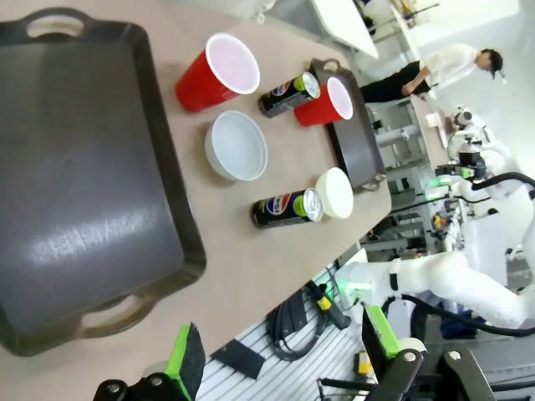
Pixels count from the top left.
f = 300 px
Measured across, the can @ x=299, y=89 comes to 46 mm.
The Euclidean distance from the can @ x=299, y=89 to the tray @ x=99, y=233 measures 387 mm.
Measured from the camera, the white bowl @ x=235, y=142 is 460 mm away.
The camera sees the can @ x=299, y=89 at a depth of 488 mm.
